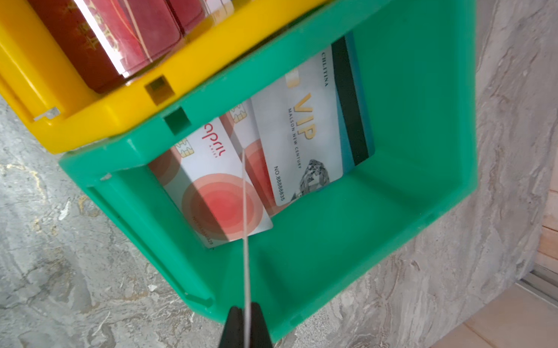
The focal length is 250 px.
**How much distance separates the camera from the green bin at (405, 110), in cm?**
15.6 cm

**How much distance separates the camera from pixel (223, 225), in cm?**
16.7 cm

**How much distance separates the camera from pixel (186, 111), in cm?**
7.7 cm

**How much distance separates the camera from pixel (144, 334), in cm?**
19.0 cm

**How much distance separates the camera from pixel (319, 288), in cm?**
13.8 cm

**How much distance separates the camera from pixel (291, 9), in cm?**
8.5 cm

